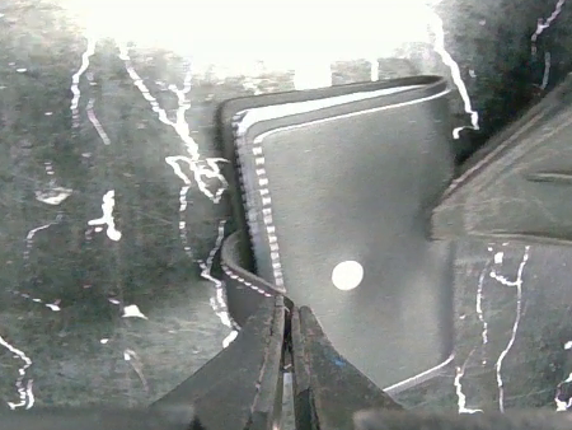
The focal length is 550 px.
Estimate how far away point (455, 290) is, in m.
0.226
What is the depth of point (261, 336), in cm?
11.5
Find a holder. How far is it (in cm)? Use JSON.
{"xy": [352, 195], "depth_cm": 17.8}
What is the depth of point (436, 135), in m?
0.183
